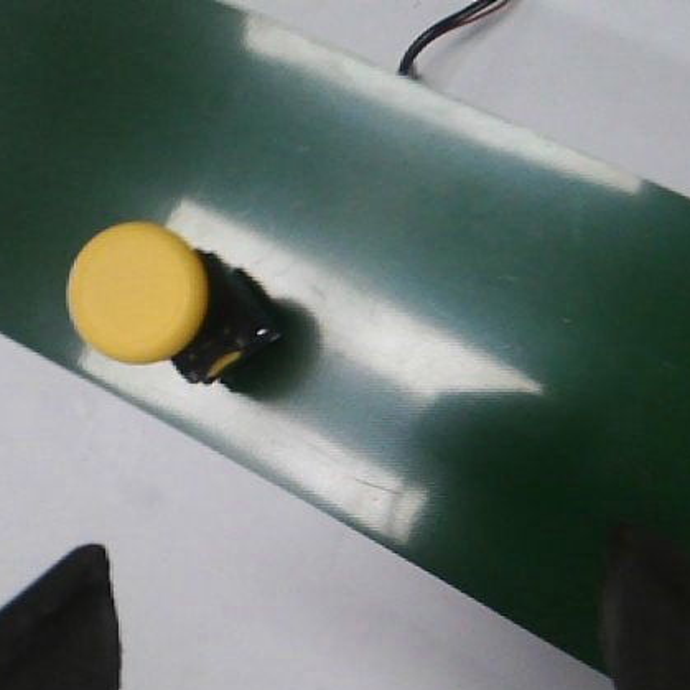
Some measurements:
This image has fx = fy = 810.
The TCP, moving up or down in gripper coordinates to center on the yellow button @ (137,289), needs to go 2.2 cm up.
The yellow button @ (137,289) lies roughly 11.1 cm from the fingertips.
